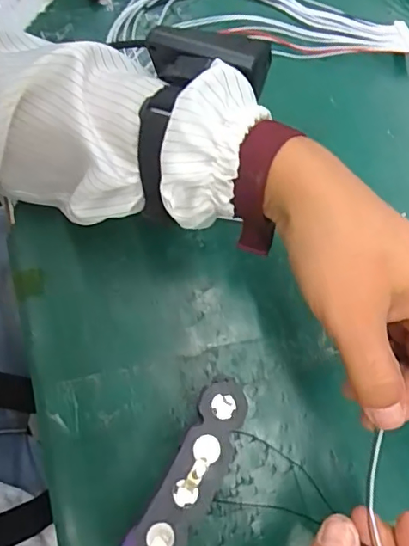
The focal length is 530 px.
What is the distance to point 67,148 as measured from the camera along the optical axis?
11.62 inches

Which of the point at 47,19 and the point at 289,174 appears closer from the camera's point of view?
the point at 289,174

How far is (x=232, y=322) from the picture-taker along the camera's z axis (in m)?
0.364

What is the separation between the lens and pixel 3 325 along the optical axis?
542 mm

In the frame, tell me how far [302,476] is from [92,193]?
21.6 centimetres

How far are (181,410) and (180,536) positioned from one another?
9.0 centimetres

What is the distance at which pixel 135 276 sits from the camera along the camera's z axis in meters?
0.371

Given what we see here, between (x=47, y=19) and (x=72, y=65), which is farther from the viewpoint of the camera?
(x=47, y=19)

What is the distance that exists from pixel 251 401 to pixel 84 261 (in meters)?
0.146

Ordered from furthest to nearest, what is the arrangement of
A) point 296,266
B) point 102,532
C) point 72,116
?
point 102,532, point 72,116, point 296,266

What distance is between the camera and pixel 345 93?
0.408 meters

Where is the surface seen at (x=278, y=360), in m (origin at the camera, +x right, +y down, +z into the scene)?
(0.049, 0.057, 0.359)

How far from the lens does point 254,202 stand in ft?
0.912

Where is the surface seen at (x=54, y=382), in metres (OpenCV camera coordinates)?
(-0.096, 0.069, 0.351)

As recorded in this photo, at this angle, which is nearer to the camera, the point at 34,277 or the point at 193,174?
the point at 193,174

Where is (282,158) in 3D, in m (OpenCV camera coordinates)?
(0.038, -0.056, 0.256)

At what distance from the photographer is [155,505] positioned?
0.877ft

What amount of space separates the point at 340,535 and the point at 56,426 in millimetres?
178

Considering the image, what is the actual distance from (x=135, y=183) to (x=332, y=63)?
21.6 centimetres

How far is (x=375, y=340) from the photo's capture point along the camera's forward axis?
0.236 metres

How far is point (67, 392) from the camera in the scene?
1.144 feet

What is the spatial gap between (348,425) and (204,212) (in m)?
0.171

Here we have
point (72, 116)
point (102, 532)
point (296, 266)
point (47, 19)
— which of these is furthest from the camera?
point (47, 19)
